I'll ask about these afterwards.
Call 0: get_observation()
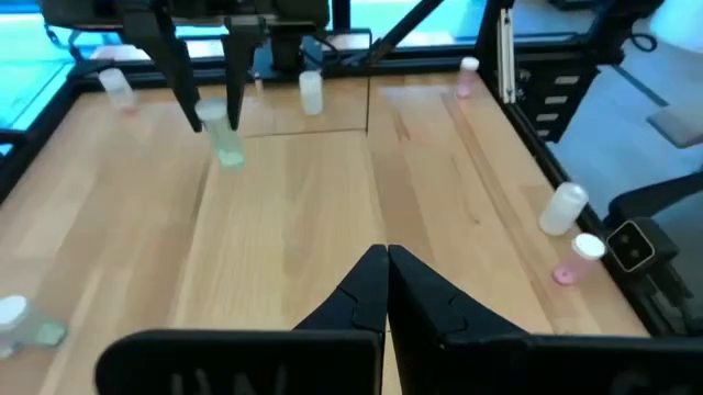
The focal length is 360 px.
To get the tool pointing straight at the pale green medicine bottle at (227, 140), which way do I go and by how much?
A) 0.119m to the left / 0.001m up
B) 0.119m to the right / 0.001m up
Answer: A
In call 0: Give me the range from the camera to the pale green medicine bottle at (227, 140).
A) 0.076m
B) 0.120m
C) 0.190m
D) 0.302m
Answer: D
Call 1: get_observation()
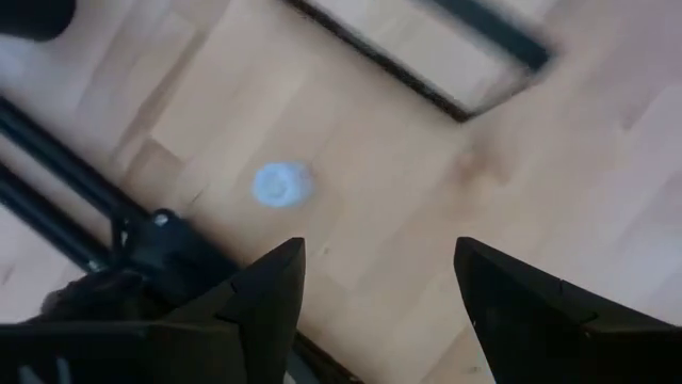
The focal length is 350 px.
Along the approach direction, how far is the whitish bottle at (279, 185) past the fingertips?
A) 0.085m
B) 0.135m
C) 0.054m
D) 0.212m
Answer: B
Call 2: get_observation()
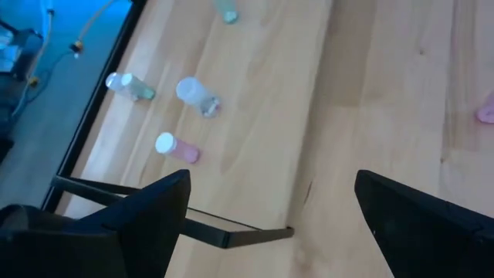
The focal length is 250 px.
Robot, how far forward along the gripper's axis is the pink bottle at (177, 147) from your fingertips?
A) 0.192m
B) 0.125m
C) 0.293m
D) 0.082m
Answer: A
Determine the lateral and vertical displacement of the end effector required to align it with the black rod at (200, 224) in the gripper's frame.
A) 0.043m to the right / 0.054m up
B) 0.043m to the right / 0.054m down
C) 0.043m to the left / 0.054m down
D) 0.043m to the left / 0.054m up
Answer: C
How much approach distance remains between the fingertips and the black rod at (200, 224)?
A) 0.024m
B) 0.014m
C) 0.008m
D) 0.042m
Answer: D
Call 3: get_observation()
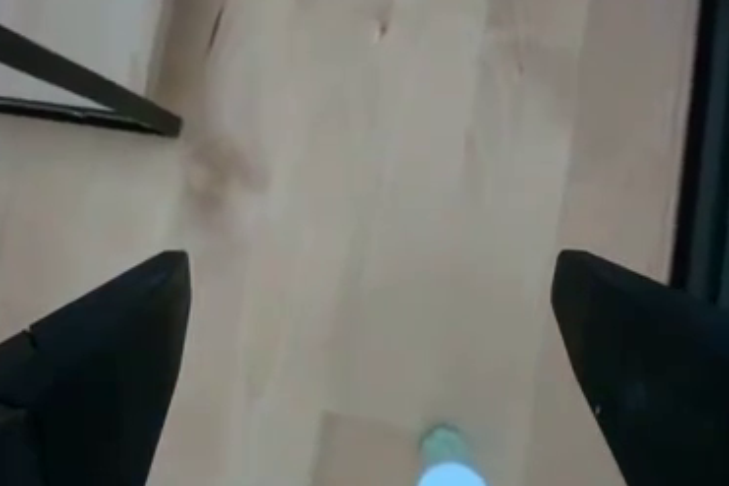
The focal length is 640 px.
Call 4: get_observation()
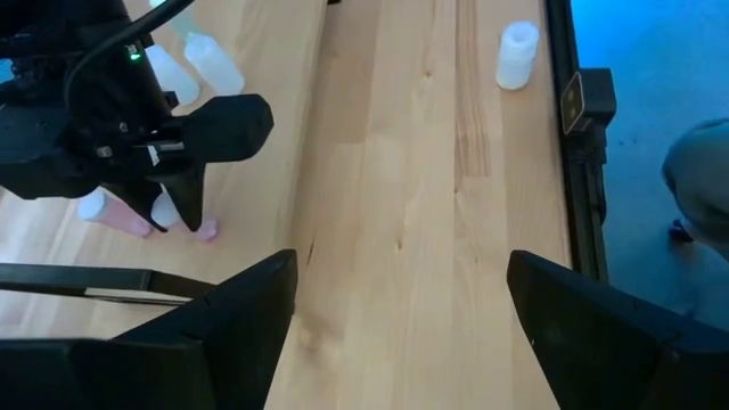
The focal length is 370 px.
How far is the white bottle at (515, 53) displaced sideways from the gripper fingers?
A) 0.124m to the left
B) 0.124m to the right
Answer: B
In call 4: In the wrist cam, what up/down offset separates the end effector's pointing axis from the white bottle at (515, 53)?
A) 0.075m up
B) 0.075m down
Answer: A
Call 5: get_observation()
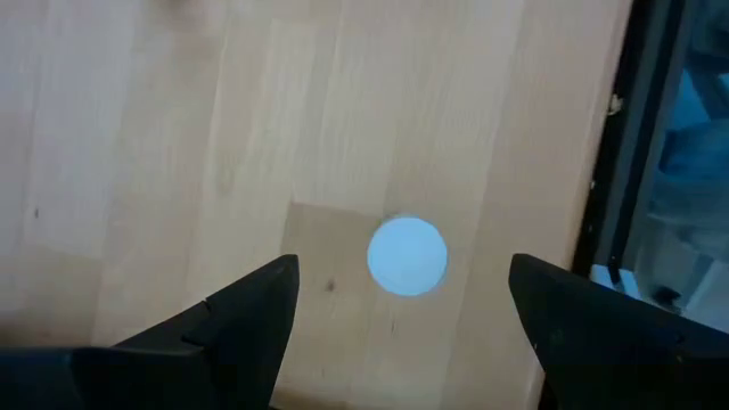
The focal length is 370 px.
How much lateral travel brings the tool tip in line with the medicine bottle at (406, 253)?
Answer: 0.003m to the right.
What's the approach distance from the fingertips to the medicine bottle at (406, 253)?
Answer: 0.012m.
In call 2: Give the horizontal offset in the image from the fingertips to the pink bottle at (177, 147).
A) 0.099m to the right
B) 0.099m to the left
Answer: B
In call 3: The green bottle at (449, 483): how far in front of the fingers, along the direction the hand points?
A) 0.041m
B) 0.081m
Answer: B
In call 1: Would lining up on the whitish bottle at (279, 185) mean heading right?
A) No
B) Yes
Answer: A
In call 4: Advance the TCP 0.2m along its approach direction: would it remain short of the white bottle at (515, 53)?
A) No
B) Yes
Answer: B
